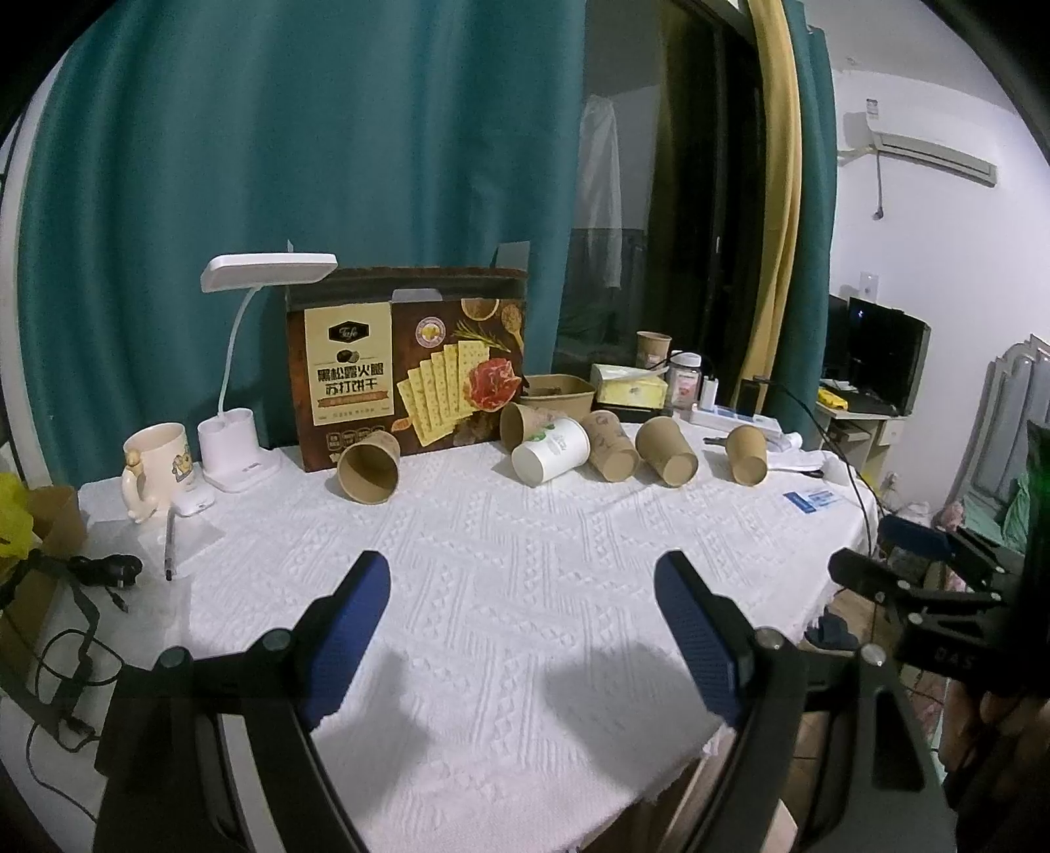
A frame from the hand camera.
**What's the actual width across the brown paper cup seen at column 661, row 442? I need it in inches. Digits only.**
2.3

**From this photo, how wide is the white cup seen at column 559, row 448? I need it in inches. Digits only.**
2.3

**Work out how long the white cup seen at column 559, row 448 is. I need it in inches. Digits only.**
4.1

